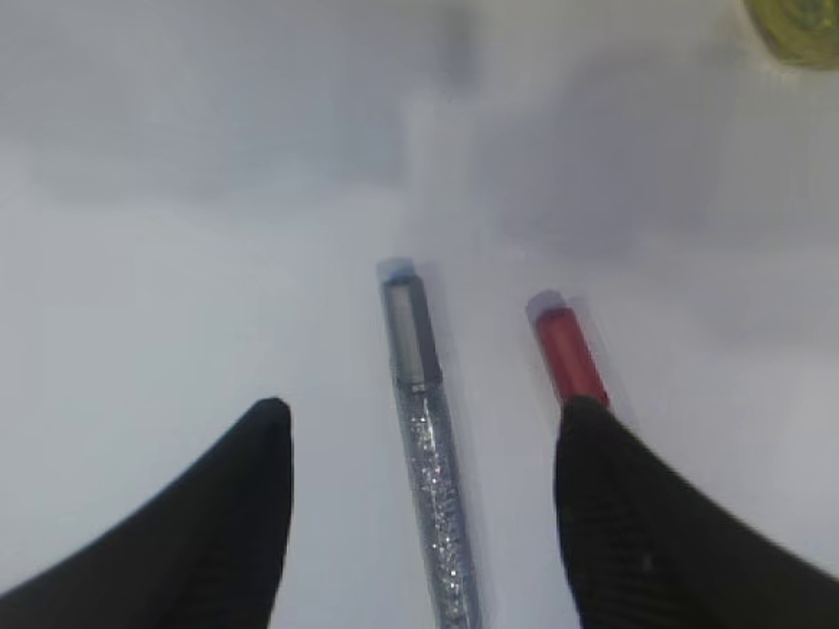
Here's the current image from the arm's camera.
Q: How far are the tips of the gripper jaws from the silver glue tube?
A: approximately 10.4 cm
